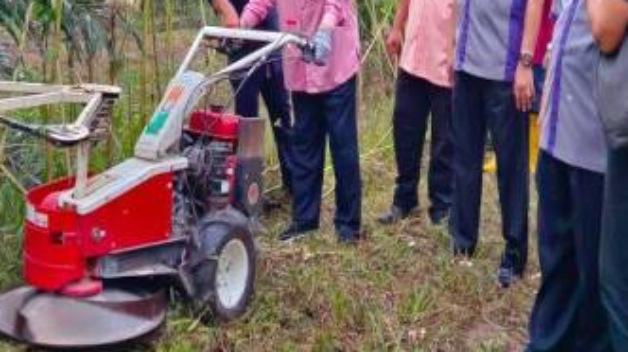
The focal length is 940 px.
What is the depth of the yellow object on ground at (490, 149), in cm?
431.6
